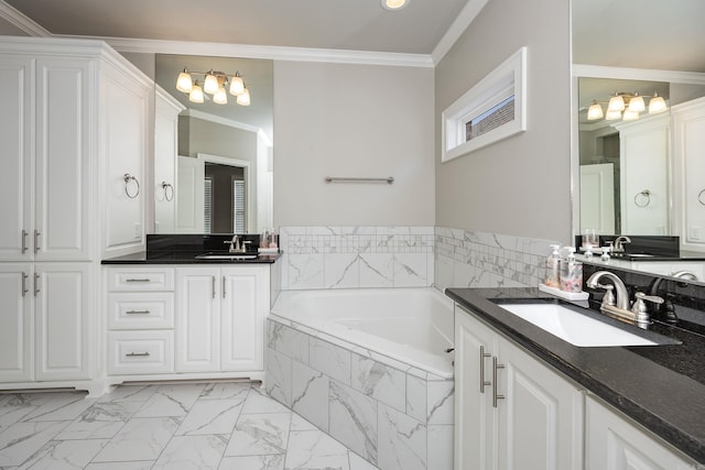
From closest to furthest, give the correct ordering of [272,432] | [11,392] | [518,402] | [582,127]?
[518,402] → [582,127] → [272,432] → [11,392]

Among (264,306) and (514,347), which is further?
(264,306)

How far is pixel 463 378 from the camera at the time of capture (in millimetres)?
1374

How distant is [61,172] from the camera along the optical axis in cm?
224

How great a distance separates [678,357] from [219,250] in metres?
2.85

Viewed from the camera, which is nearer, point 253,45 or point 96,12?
point 96,12

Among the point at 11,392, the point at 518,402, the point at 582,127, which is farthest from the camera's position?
the point at 11,392

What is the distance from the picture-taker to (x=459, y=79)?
2.61 metres

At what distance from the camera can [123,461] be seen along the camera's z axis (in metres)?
1.73

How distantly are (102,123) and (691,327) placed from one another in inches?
121

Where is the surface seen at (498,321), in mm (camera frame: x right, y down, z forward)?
(444, 265, 1077)

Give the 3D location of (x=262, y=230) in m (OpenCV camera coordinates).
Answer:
(-0.76, -0.04, 3.01)

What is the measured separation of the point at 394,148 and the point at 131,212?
218 centimetres

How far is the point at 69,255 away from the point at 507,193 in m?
2.72

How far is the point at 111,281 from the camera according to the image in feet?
7.68

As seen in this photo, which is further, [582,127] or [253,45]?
[253,45]

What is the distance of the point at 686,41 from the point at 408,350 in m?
1.52

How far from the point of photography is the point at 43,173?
222cm

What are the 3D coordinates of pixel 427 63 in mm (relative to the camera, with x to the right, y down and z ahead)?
(665, -1514, 3117)

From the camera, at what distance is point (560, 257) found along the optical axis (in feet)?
4.97

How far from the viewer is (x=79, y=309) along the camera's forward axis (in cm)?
228

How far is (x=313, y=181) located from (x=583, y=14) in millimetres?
2110

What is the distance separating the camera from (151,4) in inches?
93.0
